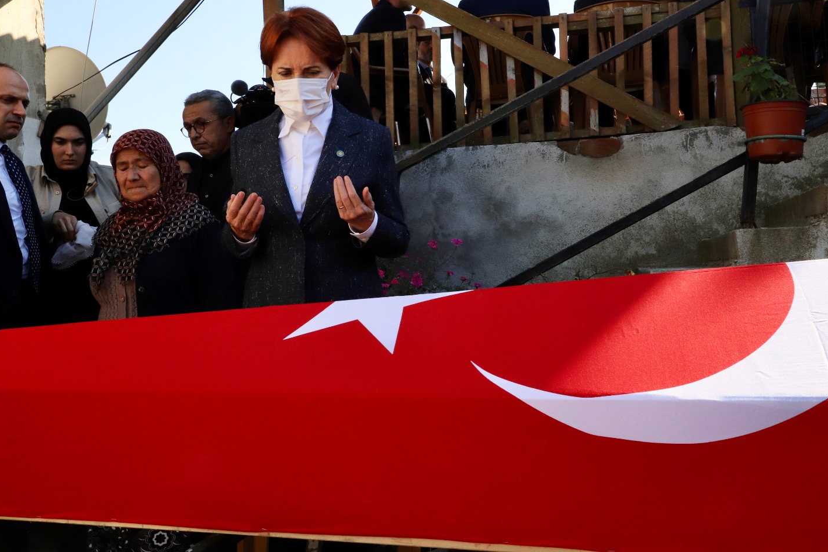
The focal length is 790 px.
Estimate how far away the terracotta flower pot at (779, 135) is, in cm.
361.3
